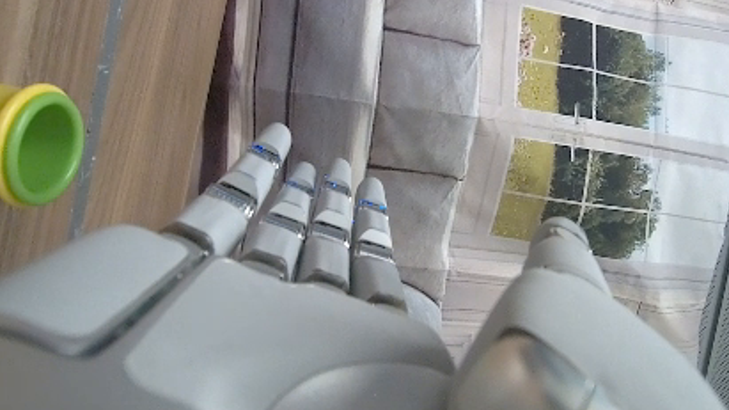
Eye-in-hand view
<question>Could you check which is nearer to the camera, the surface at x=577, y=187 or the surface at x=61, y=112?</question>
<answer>the surface at x=61, y=112</answer>
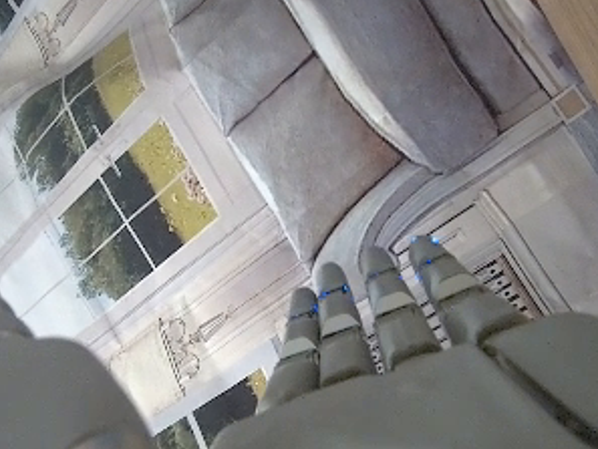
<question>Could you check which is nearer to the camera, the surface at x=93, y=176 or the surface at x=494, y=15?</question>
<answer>the surface at x=494, y=15</answer>
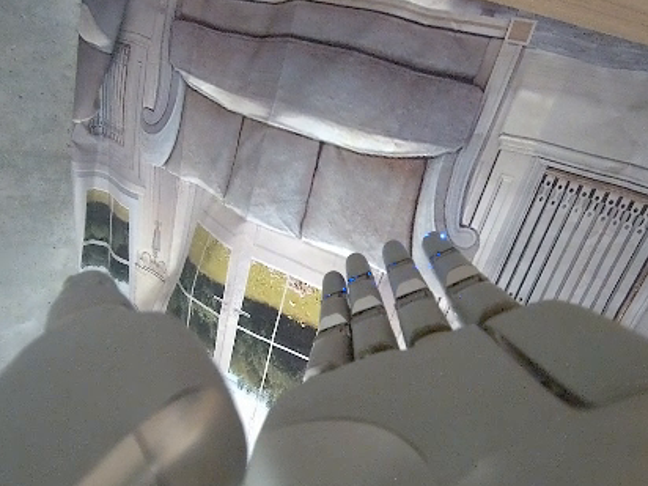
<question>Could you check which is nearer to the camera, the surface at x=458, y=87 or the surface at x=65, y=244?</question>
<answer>the surface at x=458, y=87</answer>
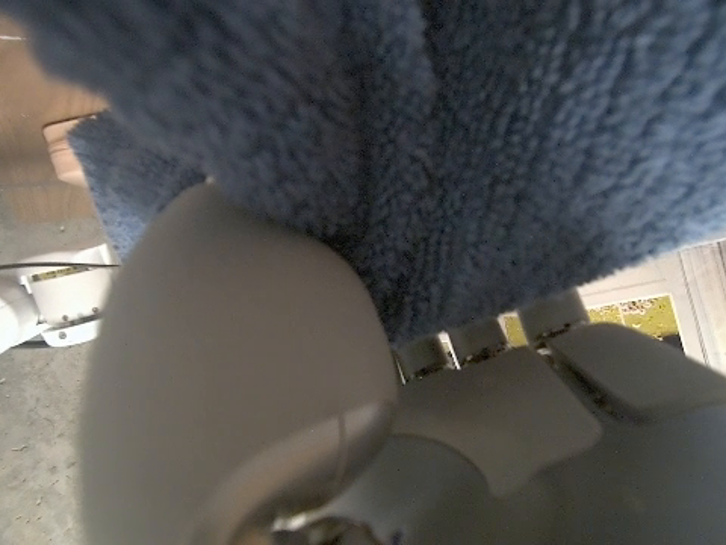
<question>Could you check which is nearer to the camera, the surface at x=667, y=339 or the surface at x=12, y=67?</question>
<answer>the surface at x=12, y=67</answer>
